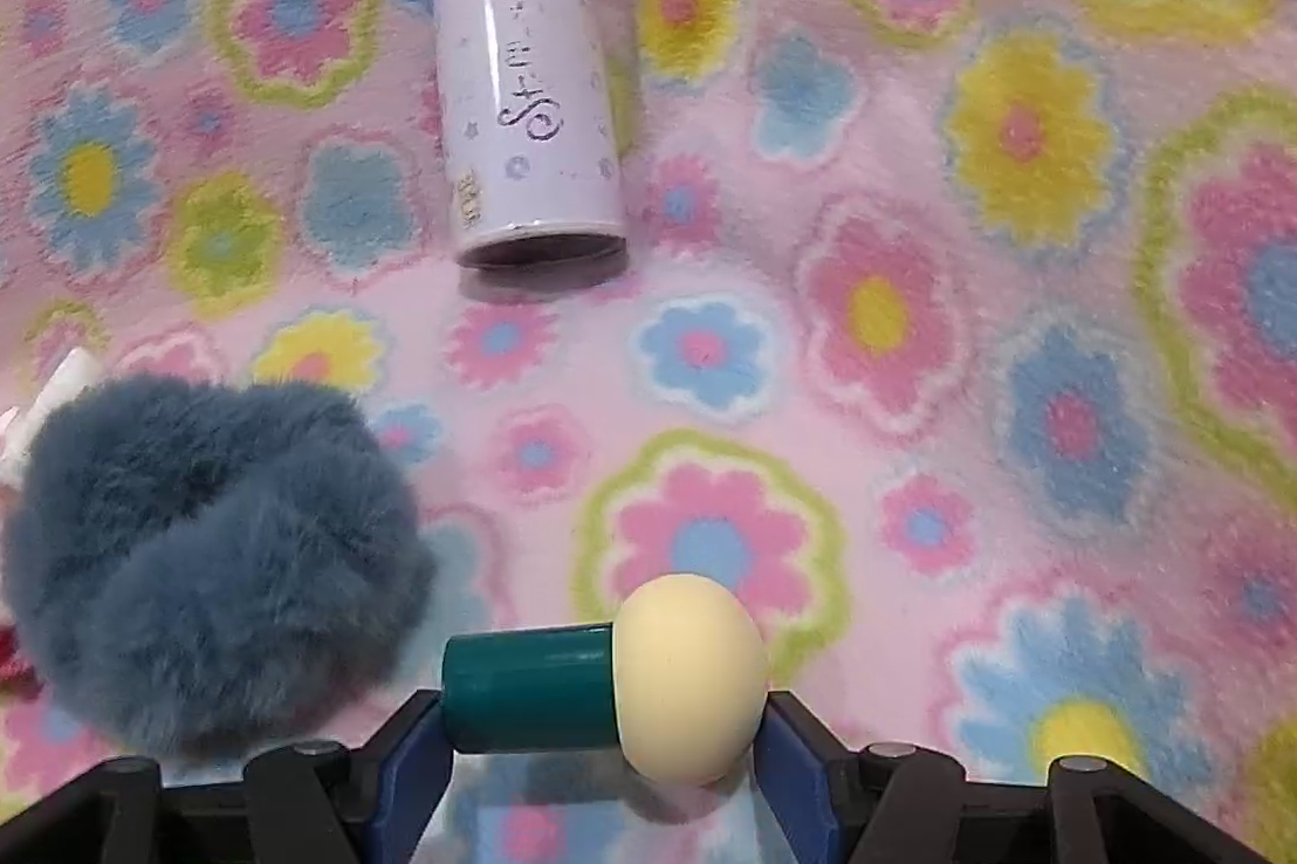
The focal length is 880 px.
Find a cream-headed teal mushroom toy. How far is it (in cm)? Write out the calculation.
Position in the image: (666, 684)
Opposite edges: (448, 643), (766, 693)
Size in pixels = √((766 − 448)² + (693 − 643)²) = 322 px
Physical size ≈ 5.2 cm
Depth = focal length × physical size ÷ size in pixels = 880 × 5.2 ÷ 322 = 14.2 cm
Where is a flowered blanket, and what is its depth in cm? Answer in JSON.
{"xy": [1063, 329], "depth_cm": 17.5}
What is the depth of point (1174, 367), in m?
0.15
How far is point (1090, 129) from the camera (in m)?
0.16
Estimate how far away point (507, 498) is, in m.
0.24
